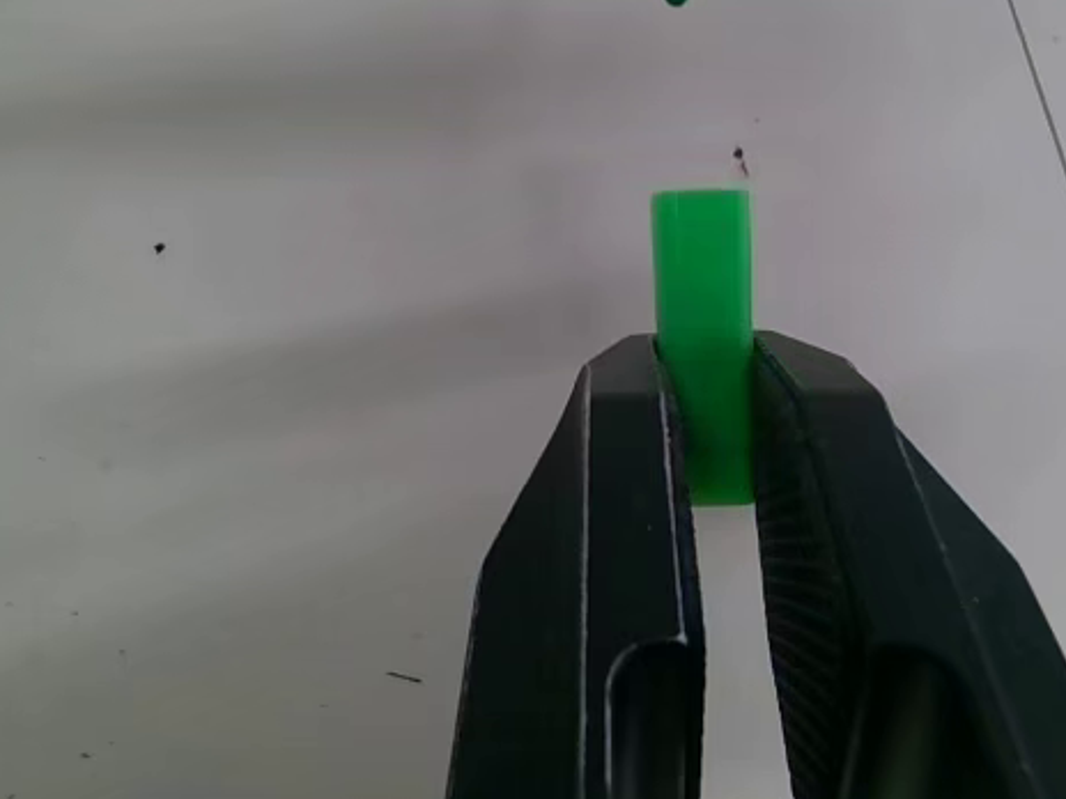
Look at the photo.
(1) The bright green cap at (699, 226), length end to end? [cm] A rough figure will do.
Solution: 3 cm
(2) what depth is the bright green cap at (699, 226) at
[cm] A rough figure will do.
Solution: 9 cm
